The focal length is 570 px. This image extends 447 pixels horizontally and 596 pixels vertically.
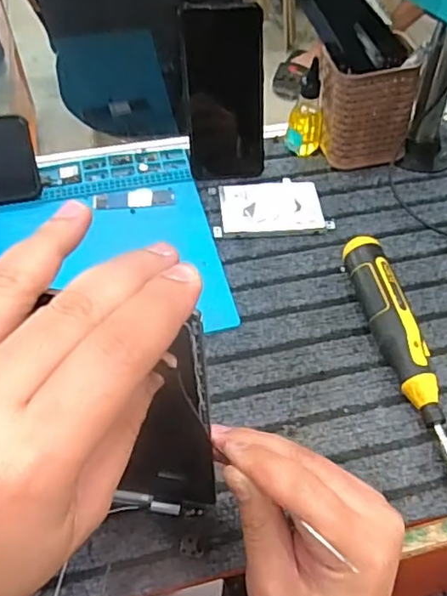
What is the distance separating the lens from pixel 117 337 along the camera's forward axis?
0.599 ft

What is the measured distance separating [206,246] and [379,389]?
208 mm

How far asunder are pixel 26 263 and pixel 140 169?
0.42m

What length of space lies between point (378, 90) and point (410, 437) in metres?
0.33

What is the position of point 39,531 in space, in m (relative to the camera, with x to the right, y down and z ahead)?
(-0.055, 0.070, 0.171)

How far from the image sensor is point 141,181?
599 mm

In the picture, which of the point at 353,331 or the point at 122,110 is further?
the point at 122,110

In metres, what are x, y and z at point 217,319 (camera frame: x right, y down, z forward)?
(-0.004, 0.019, 0.487)

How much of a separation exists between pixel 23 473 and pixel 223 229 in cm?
40.9

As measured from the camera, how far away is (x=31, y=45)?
1886mm

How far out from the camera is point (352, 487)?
286 millimetres

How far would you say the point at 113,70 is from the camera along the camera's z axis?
909mm

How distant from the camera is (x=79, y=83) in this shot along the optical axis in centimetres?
108.7

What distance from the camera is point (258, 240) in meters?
0.55

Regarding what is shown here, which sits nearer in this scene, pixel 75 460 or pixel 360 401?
pixel 75 460

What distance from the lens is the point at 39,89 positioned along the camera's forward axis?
1.89 m

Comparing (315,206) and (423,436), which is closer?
(423,436)

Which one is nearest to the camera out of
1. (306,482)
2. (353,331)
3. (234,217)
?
(306,482)

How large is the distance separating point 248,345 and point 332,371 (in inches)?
2.86

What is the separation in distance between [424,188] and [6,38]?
5.256 ft

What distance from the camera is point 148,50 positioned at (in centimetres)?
77.1

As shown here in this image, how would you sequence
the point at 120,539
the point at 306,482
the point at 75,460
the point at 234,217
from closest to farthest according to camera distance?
the point at 75,460, the point at 306,482, the point at 120,539, the point at 234,217

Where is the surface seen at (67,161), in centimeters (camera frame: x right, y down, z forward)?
(-16.1, -14.0, 61.4)
